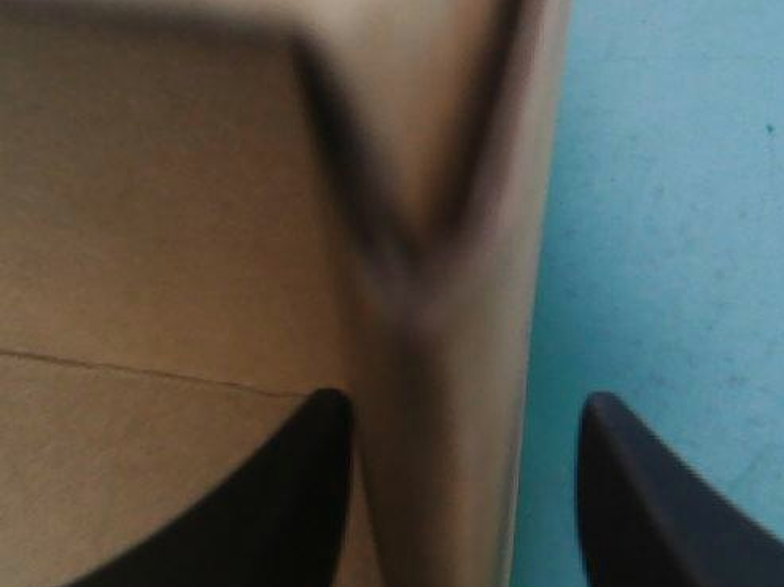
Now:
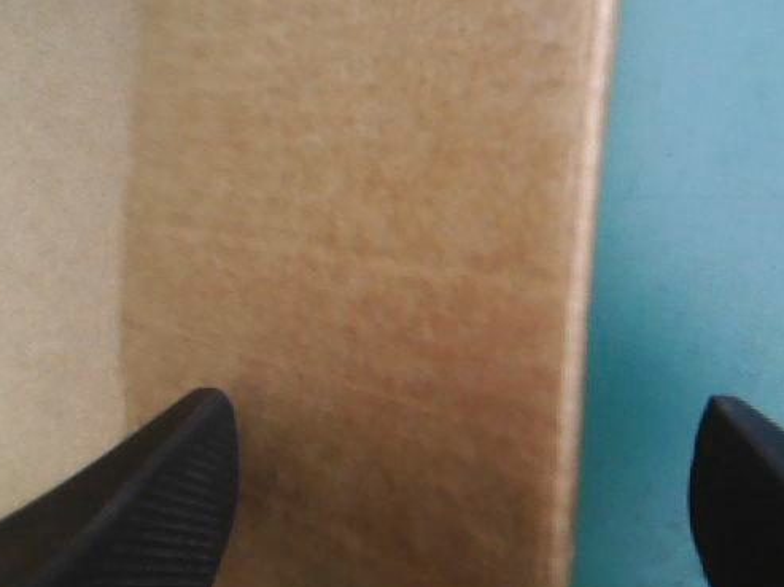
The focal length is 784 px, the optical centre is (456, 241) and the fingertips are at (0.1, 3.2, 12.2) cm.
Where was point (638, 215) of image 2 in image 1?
[617, 73]
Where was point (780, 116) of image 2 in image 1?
out of view
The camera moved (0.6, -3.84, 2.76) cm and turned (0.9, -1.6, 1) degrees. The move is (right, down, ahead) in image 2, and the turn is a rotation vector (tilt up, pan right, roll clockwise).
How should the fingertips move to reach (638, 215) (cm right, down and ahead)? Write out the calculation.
Match in image 1: (617, 73)
Lens distortion: small
Without the rotation = (617, 73) rotated by (-0.9, 1.6, -1) degrees = (637, 82)
Disparity in y = 82 - 215 = -133 px
Pixels from centre = 82 - 241 = -159 px
Depth = (focal length * move down - pixels from centre * move ahead) / disparity = (784 * (-3.84) - (-159) * 2.76) / (-133) = (-3010.56 - (-438.84)) / (-133) = -2571.72 / (-133) = 19.3 cm
Right of the camera = (x - centre x) * depth / focal length = (638 - 456) * 19.3 / 784 = 4.5 cm
Down from the camera = (y - centre y) * depth / focal length = (215 - 241) * 19.3 / 784 = -0.6 cm
From the fingertips = (right, down, depth) - fingertips = (4.5, -0.6, 19.3) - (0.1, 3.2, 12.2) = (4.4, -3.8, 7.1) cm
Between the fingers? no
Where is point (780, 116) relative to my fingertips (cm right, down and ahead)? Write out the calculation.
Match in image 1: out of view, so can't triangulate
Estimated depth ≈ 19.4 cm
Right of the camera = (x - centre x) * depth / focal length = (780 - 456) * 19.4 / 784 = 8.0 cm
Down from the camera = (y - centre y) * depth / focal length = (116 - 241) * 19.4 / 784 = -3.1 cm
From the fingertips = (right, down, depth) - fingertips = (8.0, -3.1, 19.4) - (0.1, 3.2, 12.2) = (7.9, -6.3, 7.2) cm
Between the fingers? no
